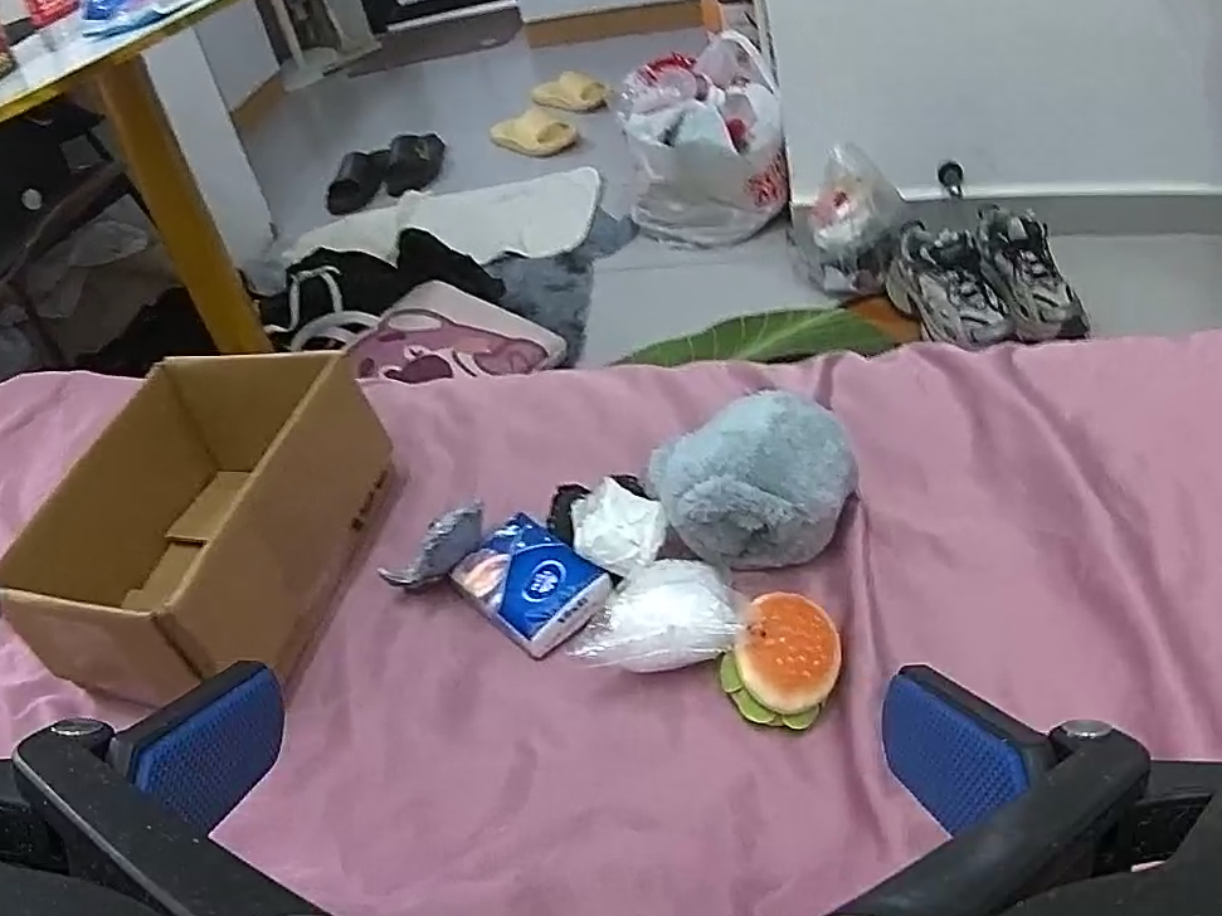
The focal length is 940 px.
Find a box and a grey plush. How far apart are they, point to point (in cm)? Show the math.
Box: pixel (213, 554), depth: about 40.3 cm
Grey plush: pixel (758, 485), depth: about 40.6 cm
Gap across the image: about 24.7 cm
Depth gap = 40.6 - 40.3 = 0.3 cm
Straight-line distance = sqrt(gap across the image^2 + depth gap^2) = sqrt(24.7^2 + 0.3^2) = 24.7 cm
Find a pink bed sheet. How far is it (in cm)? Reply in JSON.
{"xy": [1192, 542], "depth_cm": 36.9}
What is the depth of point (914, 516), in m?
0.436
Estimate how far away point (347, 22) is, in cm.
296.5
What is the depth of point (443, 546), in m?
0.463
